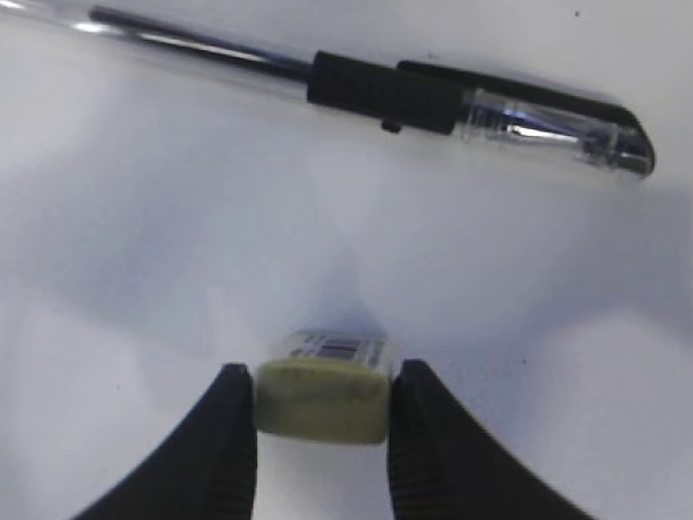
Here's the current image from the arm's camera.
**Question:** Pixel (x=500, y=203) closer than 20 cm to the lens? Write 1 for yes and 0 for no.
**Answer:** 1

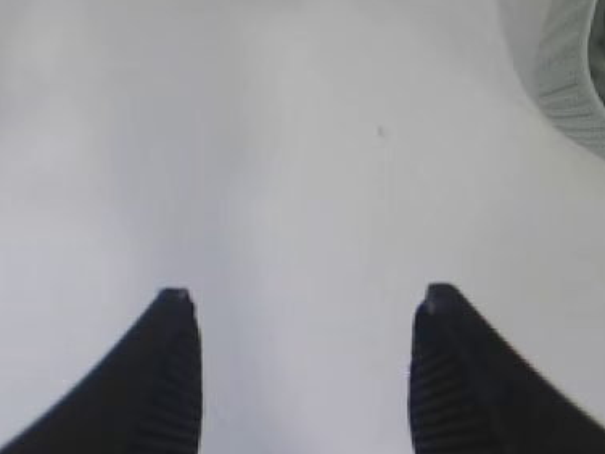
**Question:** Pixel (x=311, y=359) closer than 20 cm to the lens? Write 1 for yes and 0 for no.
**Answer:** 0

